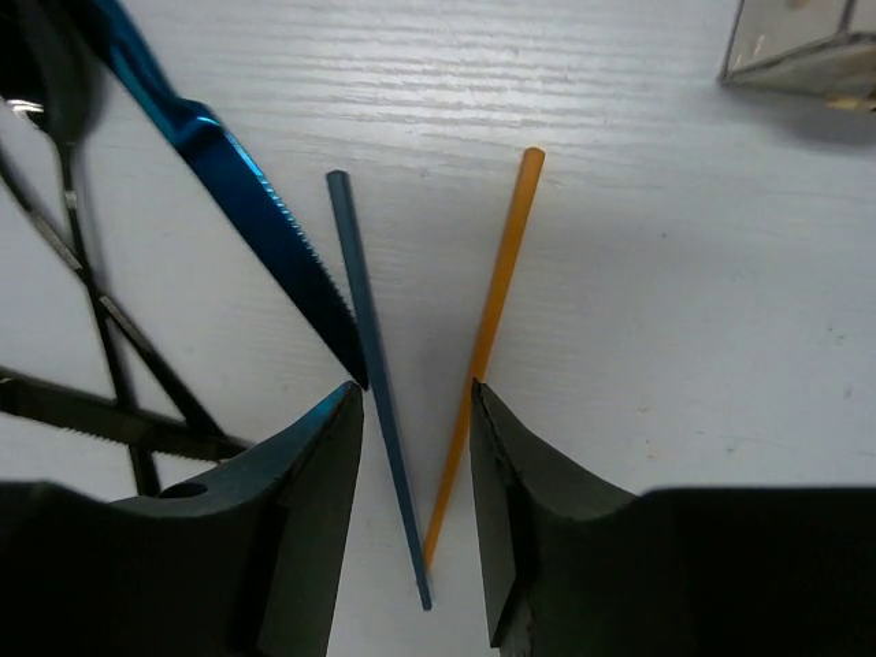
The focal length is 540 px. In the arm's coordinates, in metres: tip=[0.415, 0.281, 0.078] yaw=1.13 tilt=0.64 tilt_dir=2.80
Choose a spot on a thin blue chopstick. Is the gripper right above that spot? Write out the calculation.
Thin blue chopstick: at (338, 181)
Spot straight below the gripper: (433, 341)
Gap right in the image: about -0.033 m
Gap up in the image: about 0.058 m
Image right, in the arm's axes = (cos(yaw), sin(yaw)) = (cos(1.13), sin(1.13)) = (0.427, 0.904)
Image up, in the arm's axes = (-sin(yaw), cos(yaw)) = (-0.904, 0.427)
Move = gap right * image right + gap up * image up = -0.033 * (0.427, 0.904) + 0.058 * (-0.904, 0.427) = (-0.067, -0.005) m
Target = tip + move = (0.415, 0.281) + (-0.067, -0.005) = (0.348, 0.276) m
Length of the move = sqrt((-0.067)^2 + (-0.005)^2) = 0.067 m
Lined up (within 0.02 m)? 0.067 >= 0.02, so no
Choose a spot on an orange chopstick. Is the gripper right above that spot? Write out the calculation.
Orange chopstick: at (534, 158)
Spot straight below the gripper: (433, 341)
Gap right in the image: about 0.036 m
Gap up in the image: about 0.068 m
Image right, in the arm's axes = (cos(yaw), sin(yaw)) = (cos(1.13), sin(1.13)) = (0.427, 0.904)
Image up, in the arm's axes = (-sin(yaw), cos(yaw)) = (-0.904, 0.427)
Move = gap right * image right + gap up * image up = 0.036 * (0.427, 0.904) + 0.068 * (-0.904, 0.427) = (-0.046, 0.062) m
Target = tip + move = (0.415, 0.281) + (-0.046, 0.062) = (0.369, 0.343) m
Length of the move = sqrt((-0.046)^2 + 0.062^2) = 0.077 m
Lined up (within 0.02 m)? 0.077 >= 0.02, so no
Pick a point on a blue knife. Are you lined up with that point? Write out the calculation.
Blue knife: at (189, 126)
Spot straight below the gripper: (433, 341)
Gap right in the image: about -0.085 m
Gap up in the image: about 0.076 m
Image right, in the arm's axes = (cos(yaw), sin(yaw)) = (cos(1.13), sin(1.13)) = (0.427, 0.904)
Image up, in the arm's axes = (-sin(yaw), cos(yaw)) = (-0.904, 0.427)
Move = gap right * image right + gap up * image up = -0.085 * (0.427, 0.904) + 0.076 * (-0.904, 0.427) = (-0.105, -0.044) m
Target = tip + move = (0.415, 0.281) + (-0.105, -0.044) = (0.310, 0.237) m
Length of the move = sqrt((-0.105)^2 + (-0.044)^2) = 0.114 m
Lined up (within 0.02 m)? 0.114 >= 0.02, so no
